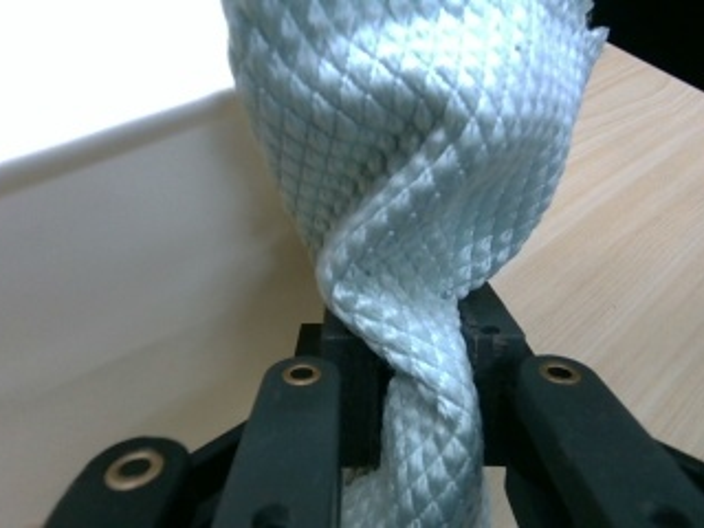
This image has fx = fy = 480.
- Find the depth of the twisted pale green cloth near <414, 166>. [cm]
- 6.9 centimetres
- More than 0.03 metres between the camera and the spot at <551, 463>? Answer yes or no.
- Yes
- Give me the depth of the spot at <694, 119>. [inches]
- 13.0 inches
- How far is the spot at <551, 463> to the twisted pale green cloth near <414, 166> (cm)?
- 4.3 centimetres
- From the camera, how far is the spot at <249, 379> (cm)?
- 19.3 centimetres
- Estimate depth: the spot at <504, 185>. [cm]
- 7.6 centimetres
